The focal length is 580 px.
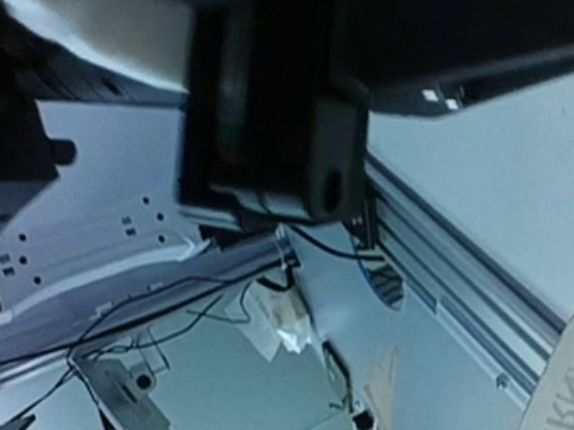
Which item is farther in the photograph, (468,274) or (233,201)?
(468,274)

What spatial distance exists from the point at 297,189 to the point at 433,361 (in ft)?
1.524

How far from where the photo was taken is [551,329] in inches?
12.76

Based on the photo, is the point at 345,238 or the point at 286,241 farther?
the point at 286,241

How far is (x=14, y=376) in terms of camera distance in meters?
0.765

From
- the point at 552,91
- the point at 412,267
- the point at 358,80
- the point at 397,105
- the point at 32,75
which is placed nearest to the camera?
the point at 358,80

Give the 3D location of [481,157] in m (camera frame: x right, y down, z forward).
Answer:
(0.119, -0.035, 0.339)

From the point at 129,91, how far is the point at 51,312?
0.704 metres

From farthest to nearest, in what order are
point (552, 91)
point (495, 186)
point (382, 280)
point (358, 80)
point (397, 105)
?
point (382, 280), point (495, 186), point (552, 91), point (397, 105), point (358, 80)

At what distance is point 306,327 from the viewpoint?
930 mm

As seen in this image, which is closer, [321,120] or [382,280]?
[321,120]

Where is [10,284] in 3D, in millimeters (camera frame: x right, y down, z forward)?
(-208, 53, 404)

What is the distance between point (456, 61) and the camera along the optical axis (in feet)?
0.285

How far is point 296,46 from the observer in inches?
3.60

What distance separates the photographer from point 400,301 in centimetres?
53.1

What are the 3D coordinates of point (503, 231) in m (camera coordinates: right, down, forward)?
(0.135, 0.012, 0.347)

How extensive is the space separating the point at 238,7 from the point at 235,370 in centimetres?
162.7

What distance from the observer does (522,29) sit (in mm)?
84

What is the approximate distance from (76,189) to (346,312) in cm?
36.5

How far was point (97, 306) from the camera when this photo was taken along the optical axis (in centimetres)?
79.0

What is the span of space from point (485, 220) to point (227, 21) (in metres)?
0.304

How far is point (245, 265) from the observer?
0.856m

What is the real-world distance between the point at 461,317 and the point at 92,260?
0.290m
